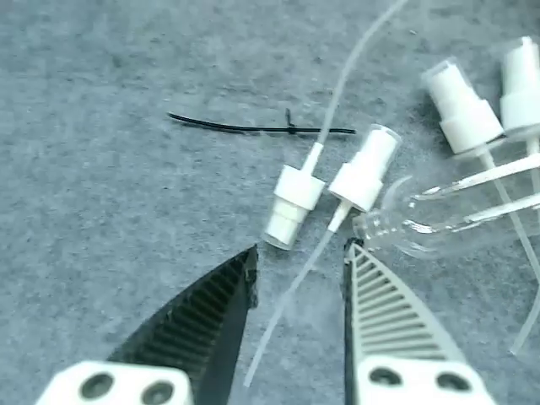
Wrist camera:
Pixel x=520, y=75 — depth?
(1) 38.1 centimeters
(2) 17.6 centimeters
(3) 8.2 centimeters
(4) 82.2 centimeters
(2)
Pixel x=288, y=284 — depth?
(1) 11.9 centimeters
(2) 21.3 centimeters
(2)
Give the depth of pixel x=434, y=307 relative to the camera.
(1) 78.2 centimeters
(2) 19.4 centimeters
(3) 39.0 centimeters
(4) 9.7 centimeters
(2)
Estimate depth: pixel x=503, y=40.
(1) 6.9 centimeters
(2) 19.3 centimeters
(3) 9.7 centimeters
(4) 13.7 centimeters
(2)
